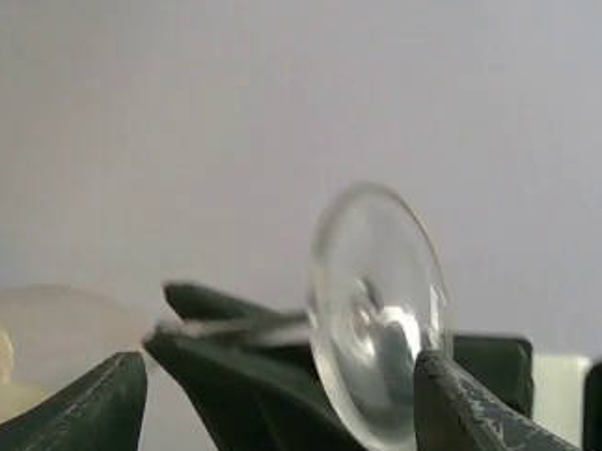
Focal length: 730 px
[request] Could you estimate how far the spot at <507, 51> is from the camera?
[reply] 61.1 cm
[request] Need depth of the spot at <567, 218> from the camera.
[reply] 62.2 cm
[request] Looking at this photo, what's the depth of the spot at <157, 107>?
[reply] 70.4 cm
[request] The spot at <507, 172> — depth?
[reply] 62.8 cm
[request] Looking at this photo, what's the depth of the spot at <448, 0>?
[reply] 61.7 cm
